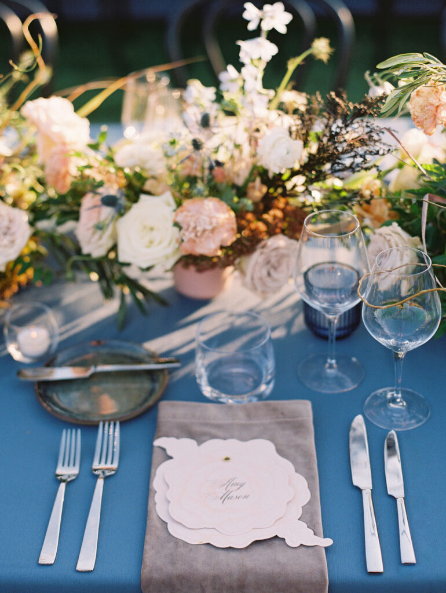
foreground pick, the dinner knife near column 92, row 370 vs the scalloped blush place card near column 230, row 489: The scalloped blush place card
the dinner knife near column 92, row 370 end-to-end length: 21.2 cm
object width the wine glass near column 399, row 327: 8.1 cm
